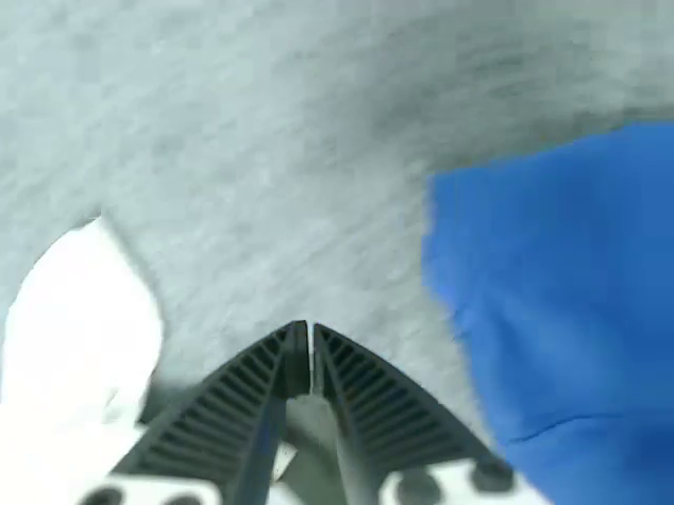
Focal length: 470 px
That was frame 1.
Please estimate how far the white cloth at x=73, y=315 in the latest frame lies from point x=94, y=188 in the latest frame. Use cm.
6.0
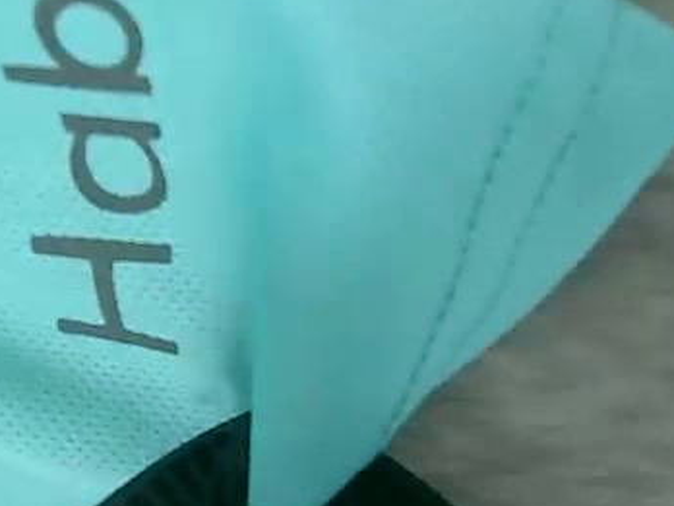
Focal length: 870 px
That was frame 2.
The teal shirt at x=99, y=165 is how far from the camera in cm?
12.1
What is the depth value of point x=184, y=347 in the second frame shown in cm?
12.9
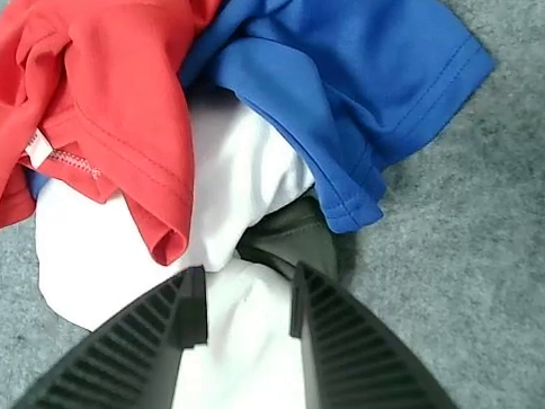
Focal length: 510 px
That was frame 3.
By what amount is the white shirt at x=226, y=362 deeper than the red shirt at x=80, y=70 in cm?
4.4
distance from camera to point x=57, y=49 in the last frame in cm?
21.8
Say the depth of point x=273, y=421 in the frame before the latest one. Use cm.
12.4
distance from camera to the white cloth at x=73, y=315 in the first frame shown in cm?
22.2
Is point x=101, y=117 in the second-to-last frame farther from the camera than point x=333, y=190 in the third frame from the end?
No.
